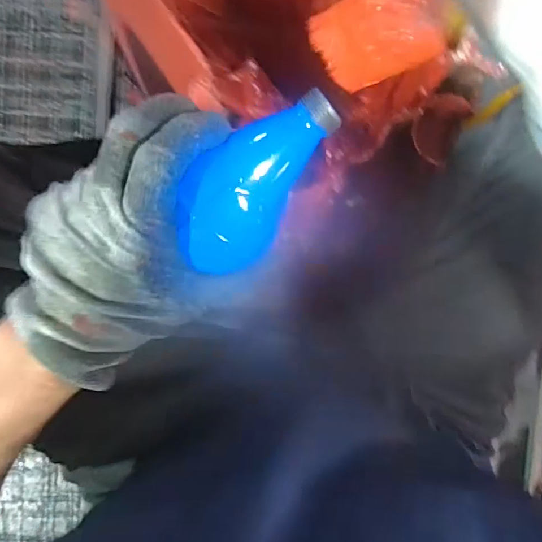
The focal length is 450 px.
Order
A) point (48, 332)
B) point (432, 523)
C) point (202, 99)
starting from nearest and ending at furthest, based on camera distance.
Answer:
point (432, 523), point (48, 332), point (202, 99)

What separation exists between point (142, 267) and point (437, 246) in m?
0.296

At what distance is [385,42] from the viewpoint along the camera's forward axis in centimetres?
17.4

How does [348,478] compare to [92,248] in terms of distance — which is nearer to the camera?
[92,248]

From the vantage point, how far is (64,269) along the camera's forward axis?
245 mm

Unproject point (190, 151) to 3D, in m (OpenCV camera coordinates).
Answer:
(-0.038, -0.058, 0.222)

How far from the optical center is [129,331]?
0.861ft

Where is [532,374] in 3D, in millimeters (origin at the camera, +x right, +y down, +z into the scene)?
(420, 166, 672)

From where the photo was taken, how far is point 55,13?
25.21 inches

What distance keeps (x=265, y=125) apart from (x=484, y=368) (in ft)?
0.975

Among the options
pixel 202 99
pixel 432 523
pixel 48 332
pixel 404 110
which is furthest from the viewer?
pixel 404 110

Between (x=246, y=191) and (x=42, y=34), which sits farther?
(x=42, y=34)

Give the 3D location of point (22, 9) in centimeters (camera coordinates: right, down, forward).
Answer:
(-32.8, -35.3, 64.3)

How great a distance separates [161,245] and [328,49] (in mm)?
125

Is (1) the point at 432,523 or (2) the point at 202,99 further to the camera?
(2) the point at 202,99

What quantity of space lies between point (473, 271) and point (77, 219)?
1.064 ft

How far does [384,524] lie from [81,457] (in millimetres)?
293

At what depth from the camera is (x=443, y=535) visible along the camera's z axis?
8.59 inches

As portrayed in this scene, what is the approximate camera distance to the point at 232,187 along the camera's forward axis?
0.809ft

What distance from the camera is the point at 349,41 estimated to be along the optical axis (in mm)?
187

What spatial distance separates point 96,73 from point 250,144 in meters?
0.502

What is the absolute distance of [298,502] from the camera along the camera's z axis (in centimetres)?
23.7

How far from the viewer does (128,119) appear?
228 mm
